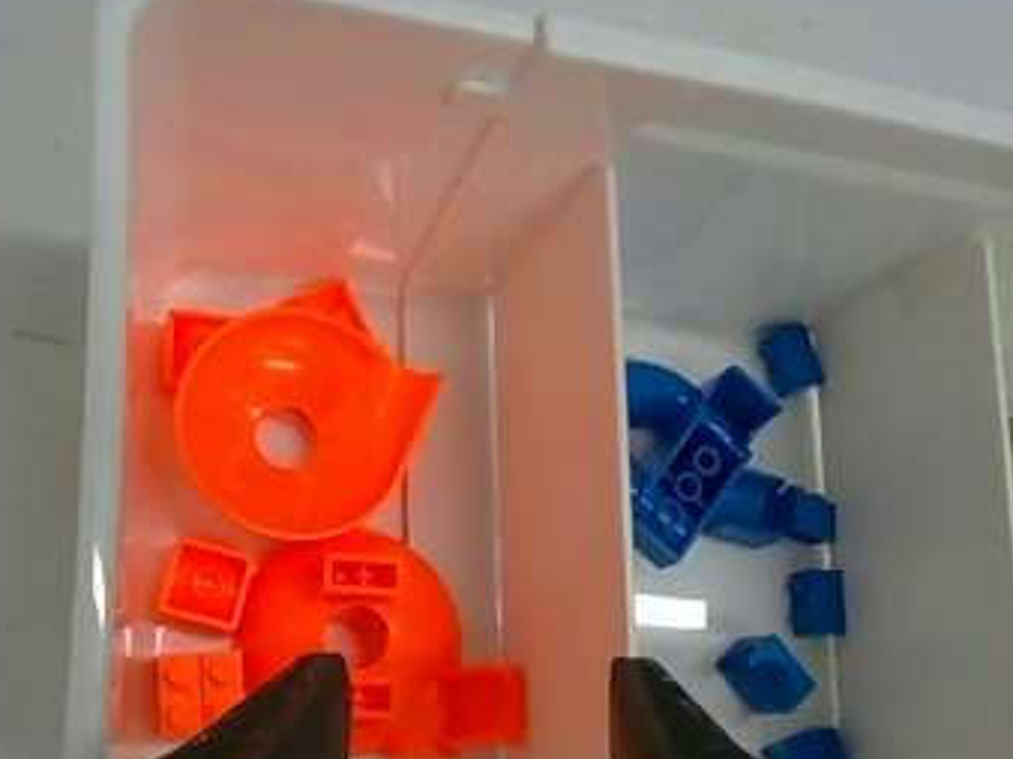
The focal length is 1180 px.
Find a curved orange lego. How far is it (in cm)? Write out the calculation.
Position in the image: (289, 364)
Edge pixels: (187, 370), (399, 476)
Size in pixels = sqrt((399 - 187)**2 + (476 - 370)**2) = 237 px
True size ~ 4.6 cm
Distance = focal length * true size / size in pixels = 1180 * 4.6 / 237 = 22.9 cm
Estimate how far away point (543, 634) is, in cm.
23.4
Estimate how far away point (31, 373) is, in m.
0.236
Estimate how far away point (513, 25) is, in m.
0.182
